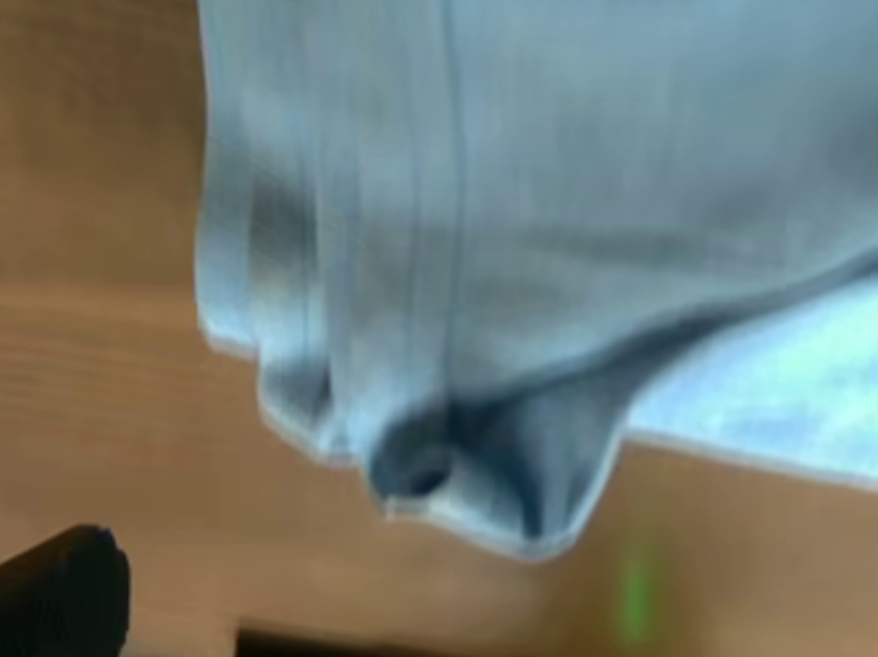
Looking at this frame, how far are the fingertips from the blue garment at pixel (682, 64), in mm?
roughly 70 millimetres

